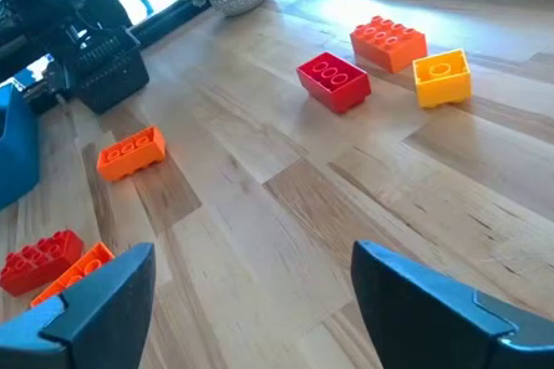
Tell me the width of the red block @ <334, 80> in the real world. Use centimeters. My estimate is 3.7 cm.
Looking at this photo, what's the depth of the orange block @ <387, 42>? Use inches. Maybe 13.0 in.
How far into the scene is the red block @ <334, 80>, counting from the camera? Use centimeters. Somewhere near 32.3 cm.
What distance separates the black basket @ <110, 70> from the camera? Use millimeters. Somewhere near 511 mm.
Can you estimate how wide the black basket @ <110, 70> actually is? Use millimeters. Somewhere near 103 mm.
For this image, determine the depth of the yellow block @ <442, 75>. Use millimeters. Depth: 269 mm.
